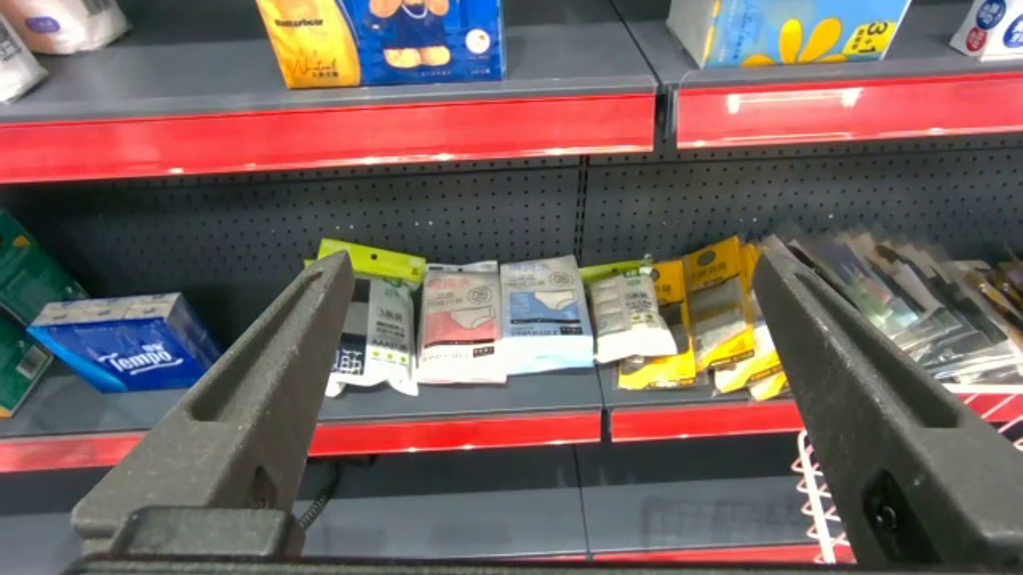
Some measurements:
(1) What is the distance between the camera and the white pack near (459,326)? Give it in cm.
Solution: 72.1cm.
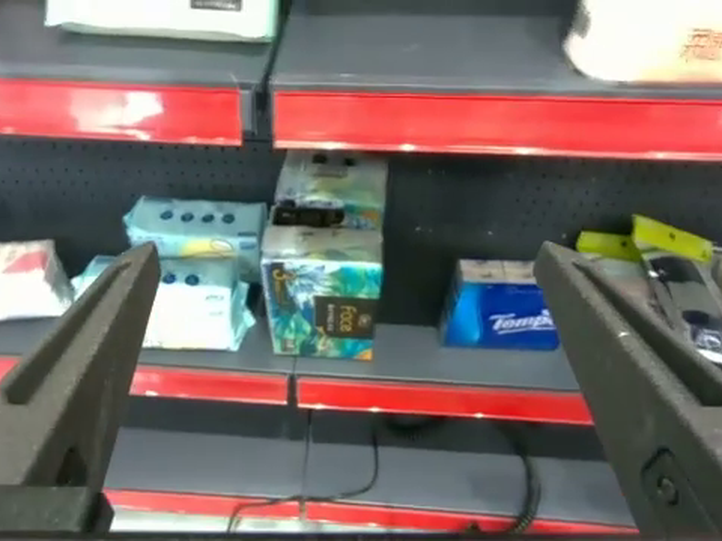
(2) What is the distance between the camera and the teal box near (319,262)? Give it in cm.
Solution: 52.7cm.
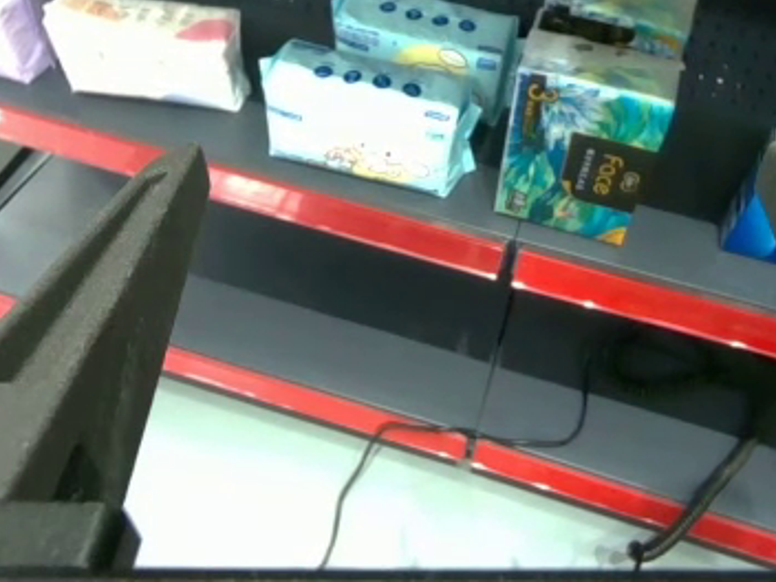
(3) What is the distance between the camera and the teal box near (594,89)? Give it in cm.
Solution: 58.8cm.
